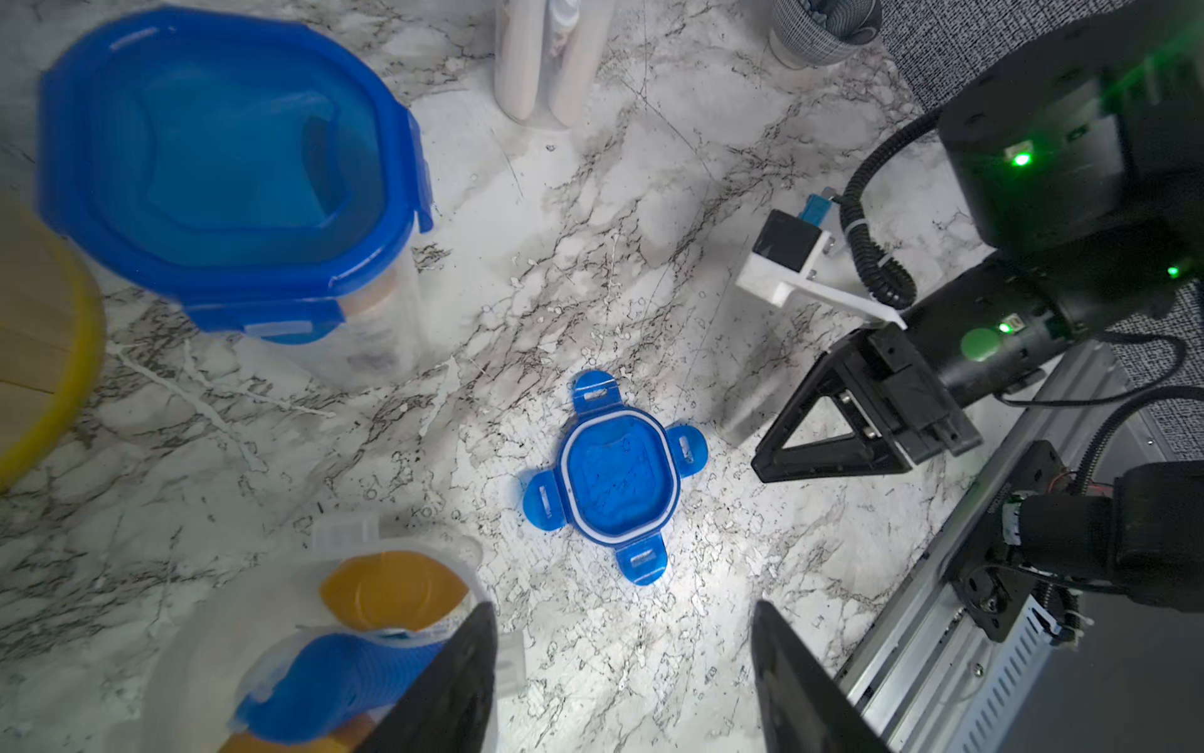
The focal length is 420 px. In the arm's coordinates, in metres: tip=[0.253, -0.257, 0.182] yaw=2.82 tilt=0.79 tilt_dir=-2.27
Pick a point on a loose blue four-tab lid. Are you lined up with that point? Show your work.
Loose blue four-tab lid: pixel (615, 482)
Where the gripper would land if lowered vertically: (517, 545)
Error right in the picture ~ 0.060 m
Error up in the picture ~ 0.035 m
Picture right, in the arm's axes = (cos(yaw), sin(yaw)) = (cos(2.82), sin(2.82)) = (-0.949, 0.316)
Picture up, in the arm's axes = (-sin(yaw), cos(yaw)) = (-0.316, -0.949)
Move = error right * picture right + error up * picture up = 0.060 * (-0.949, 0.316) + 0.035 * (-0.316, -0.949) = (-0.068, -0.014) m
Goal = tip + move = (0.253, -0.257) + (-0.068, -0.014) = (0.185, -0.271) m
Distance to move = sqrt((-0.068)**2 + (-0.014)**2) = 0.069 m
Lined up (within 0.02 m)? 0.069 >= 0.02, so no
